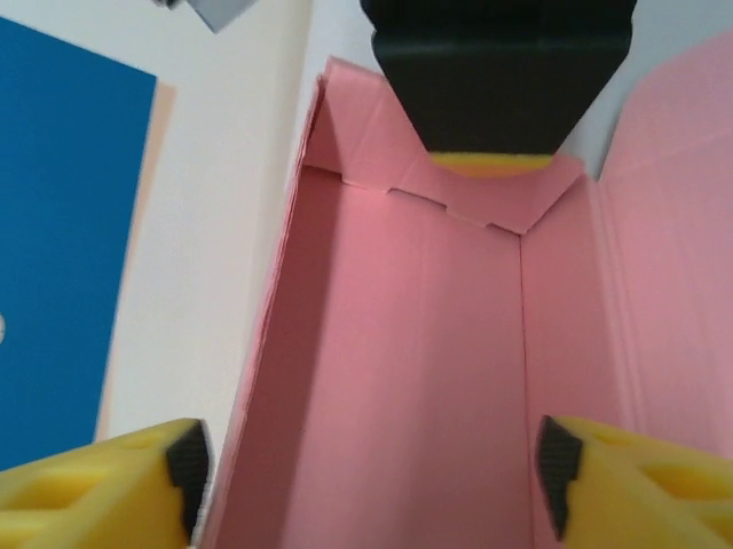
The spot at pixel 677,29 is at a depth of 17 cm.
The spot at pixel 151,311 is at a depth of 39 cm.
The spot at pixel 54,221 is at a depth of 35 cm.
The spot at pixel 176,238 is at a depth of 40 cm.
